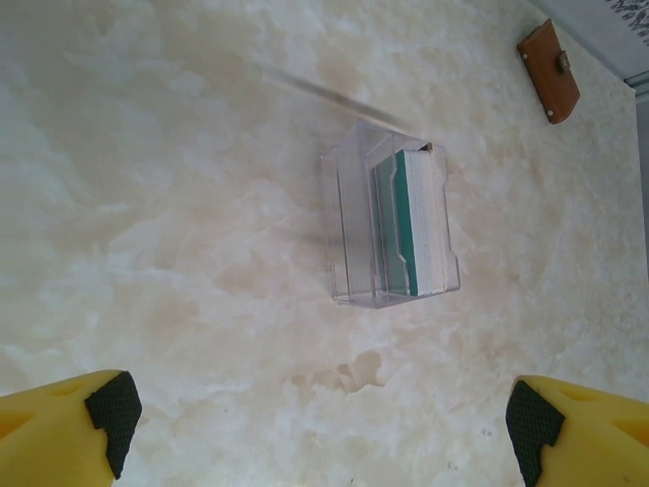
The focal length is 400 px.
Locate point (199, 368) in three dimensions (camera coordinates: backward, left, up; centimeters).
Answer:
(-21.9, 6.5, -6.7)

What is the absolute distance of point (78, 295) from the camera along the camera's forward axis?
191 mm

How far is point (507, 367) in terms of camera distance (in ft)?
1.26

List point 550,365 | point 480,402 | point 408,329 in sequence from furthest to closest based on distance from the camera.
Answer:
point 550,365, point 480,402, point 408,329

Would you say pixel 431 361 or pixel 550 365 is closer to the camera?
pixel 431 361

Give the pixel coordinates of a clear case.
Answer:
(350, 228)

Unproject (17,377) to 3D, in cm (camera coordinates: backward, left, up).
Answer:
(-17.4, 13.3, -5.8)

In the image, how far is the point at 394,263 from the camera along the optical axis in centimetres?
24.6

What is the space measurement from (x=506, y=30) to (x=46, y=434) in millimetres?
535

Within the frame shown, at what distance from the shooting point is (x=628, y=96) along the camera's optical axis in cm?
64.9

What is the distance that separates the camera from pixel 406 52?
0.34 m

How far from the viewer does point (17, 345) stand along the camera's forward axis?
175mm

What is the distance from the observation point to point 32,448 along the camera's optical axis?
62mm

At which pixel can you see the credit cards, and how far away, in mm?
(411, 223), 228 mm

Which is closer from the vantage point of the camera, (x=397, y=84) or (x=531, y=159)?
(x=397, y=84)

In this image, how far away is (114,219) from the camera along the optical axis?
7.98 inches

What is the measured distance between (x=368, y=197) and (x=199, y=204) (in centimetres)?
10.8

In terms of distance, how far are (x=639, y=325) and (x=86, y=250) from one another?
71.6 cm

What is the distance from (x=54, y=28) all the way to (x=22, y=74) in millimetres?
29
